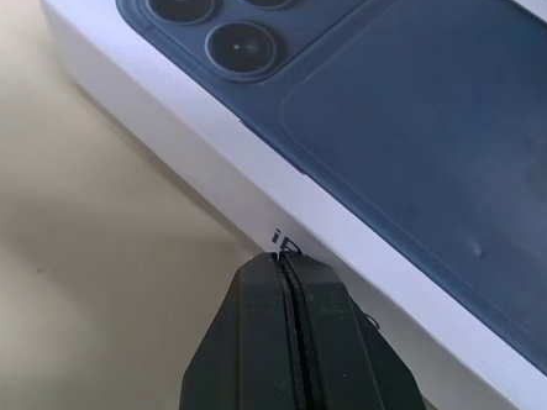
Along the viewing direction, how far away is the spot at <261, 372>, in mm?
60
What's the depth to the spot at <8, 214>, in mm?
109
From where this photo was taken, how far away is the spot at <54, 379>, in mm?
94
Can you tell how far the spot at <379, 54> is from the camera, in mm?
109
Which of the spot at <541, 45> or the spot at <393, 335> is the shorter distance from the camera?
spot at <393, 335>
